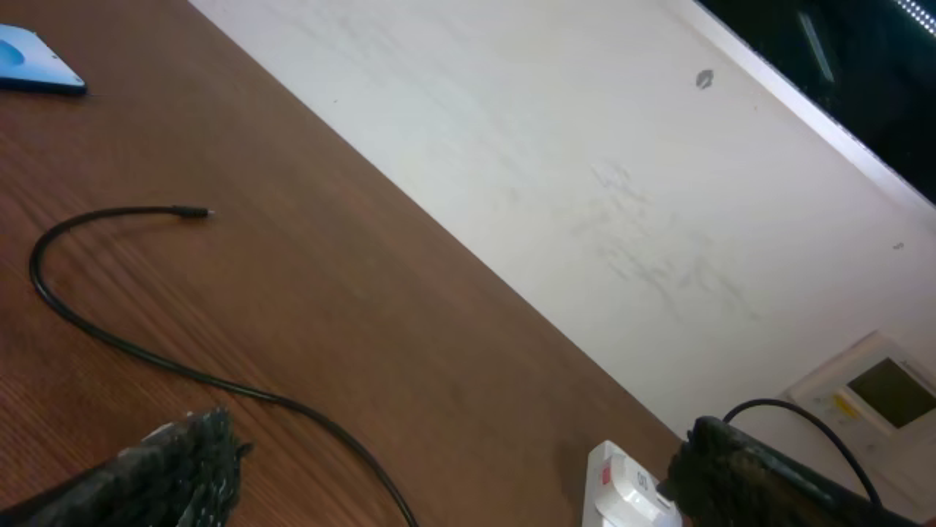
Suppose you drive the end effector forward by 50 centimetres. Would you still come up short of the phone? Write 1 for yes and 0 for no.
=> 0
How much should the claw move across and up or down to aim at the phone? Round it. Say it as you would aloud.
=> left by thirty-two centimetres, then up by five centimetres
